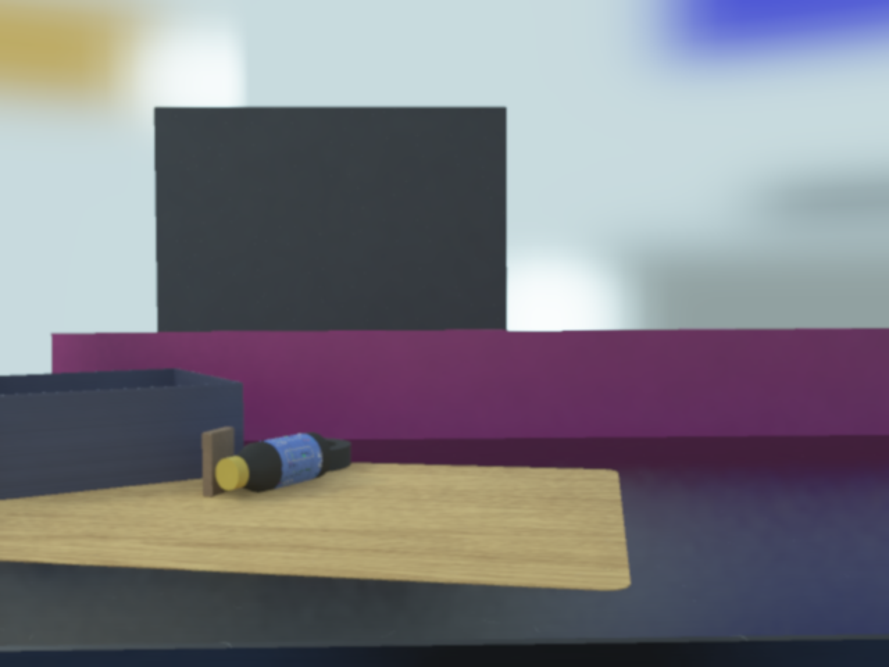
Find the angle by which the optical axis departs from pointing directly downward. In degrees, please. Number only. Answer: 88
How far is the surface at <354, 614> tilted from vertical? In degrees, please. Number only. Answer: 90
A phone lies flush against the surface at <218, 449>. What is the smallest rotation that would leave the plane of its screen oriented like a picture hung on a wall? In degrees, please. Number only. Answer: 0
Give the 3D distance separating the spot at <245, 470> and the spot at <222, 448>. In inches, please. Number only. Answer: 1.8
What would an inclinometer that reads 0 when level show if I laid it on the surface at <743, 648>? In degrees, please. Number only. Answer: 89
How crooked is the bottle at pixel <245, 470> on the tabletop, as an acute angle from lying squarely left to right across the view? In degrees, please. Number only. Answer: 58
